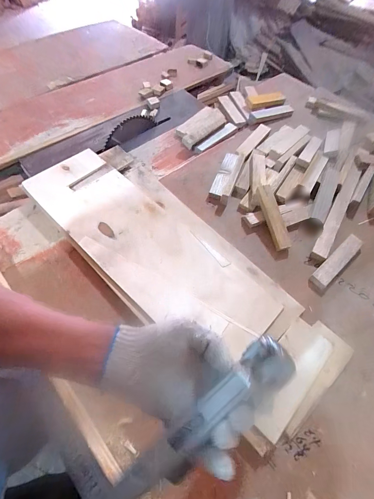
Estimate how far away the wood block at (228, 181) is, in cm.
68.2
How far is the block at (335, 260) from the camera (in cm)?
56.8
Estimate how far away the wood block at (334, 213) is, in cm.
63.5
